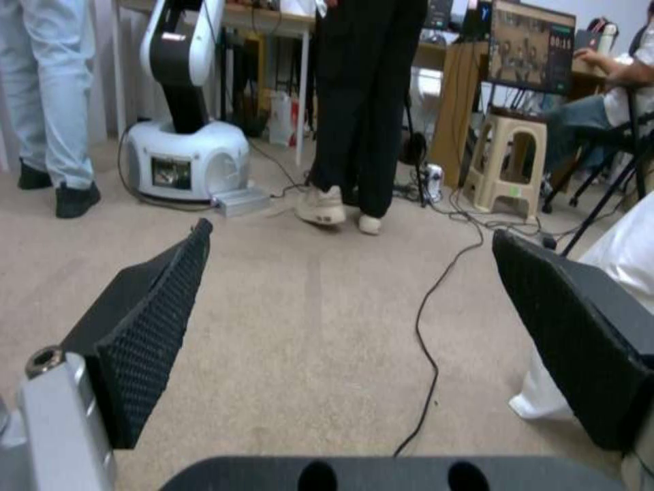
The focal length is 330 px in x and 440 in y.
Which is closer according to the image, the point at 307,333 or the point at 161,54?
the point at 307,333

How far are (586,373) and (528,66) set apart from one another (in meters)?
2.159

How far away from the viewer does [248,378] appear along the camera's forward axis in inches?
28.52

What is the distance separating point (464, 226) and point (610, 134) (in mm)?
894

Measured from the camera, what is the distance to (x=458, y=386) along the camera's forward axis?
779 millimetres

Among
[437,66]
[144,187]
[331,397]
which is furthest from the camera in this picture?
[437,66]

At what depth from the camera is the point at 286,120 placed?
2.622 metres

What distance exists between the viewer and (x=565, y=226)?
6.313 feet

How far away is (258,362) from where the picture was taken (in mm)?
766

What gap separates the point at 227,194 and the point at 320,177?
439 millimetres

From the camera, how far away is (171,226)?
1275 millimetres

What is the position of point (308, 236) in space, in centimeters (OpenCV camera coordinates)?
(-8.2, -3.9, 136.0)

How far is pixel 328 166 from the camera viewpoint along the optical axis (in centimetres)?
132.0

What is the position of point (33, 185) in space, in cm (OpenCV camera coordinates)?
(-123.4, -20.0, 137.6)

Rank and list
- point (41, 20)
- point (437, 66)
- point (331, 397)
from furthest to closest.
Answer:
point (437, 66) → point (41, 20) → point (331, 397)

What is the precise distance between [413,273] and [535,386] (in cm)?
54.0

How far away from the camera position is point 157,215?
52.67 inches

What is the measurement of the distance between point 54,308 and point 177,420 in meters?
0.471

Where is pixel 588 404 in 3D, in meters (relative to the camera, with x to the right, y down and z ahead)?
(0.063, 0.028, 0.080)

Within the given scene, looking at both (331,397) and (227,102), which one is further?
(227,102)

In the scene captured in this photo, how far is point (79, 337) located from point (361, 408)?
2.218ft

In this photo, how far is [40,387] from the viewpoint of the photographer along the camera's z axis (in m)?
0.062

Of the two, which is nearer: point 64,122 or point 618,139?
point 64,122
